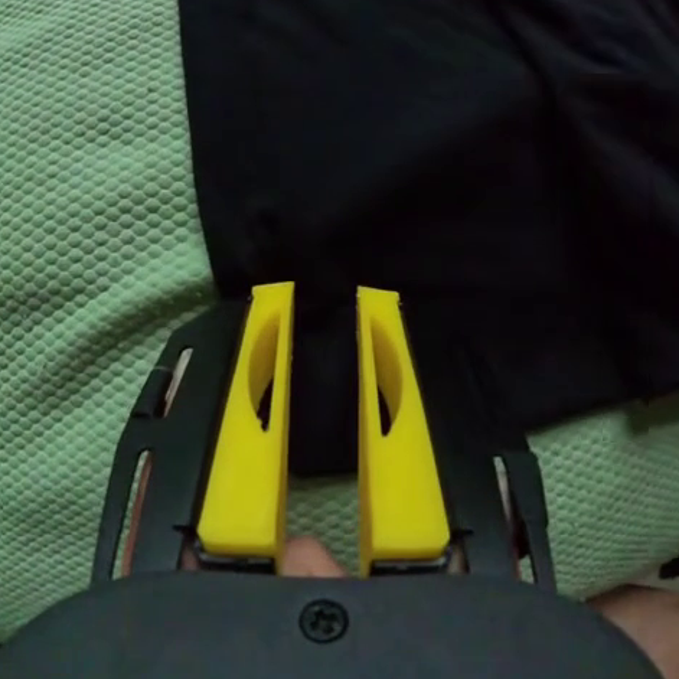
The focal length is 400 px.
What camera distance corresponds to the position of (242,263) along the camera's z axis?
146 mm

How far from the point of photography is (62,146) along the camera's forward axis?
14.0 centimetres

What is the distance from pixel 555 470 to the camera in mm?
164

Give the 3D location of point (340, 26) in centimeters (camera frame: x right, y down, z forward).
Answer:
(0.1, -14.1, 15.0)

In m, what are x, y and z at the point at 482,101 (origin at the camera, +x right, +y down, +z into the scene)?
(0.062, -0.102, 0.150)

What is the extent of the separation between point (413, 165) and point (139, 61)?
0.134 m

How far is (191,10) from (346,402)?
0.191 meters

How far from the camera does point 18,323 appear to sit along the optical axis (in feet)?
0.470

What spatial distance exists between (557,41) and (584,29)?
0.058ft

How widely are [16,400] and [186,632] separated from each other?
15.9 cm

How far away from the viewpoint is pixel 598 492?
163 millimetres

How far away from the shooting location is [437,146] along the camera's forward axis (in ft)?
0.491

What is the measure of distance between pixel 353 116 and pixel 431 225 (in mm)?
55

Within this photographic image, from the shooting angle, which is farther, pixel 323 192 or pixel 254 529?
pixel 323 192

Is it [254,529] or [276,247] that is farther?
[276,247]

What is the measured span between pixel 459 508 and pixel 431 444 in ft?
0.048

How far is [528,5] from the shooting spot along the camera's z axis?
0.485 feet

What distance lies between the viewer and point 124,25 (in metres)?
0.141

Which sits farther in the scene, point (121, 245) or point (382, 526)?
point (121, 245)

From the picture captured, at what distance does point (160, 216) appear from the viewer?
14.9cm

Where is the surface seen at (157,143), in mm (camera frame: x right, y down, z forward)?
(-76, -81, 147)
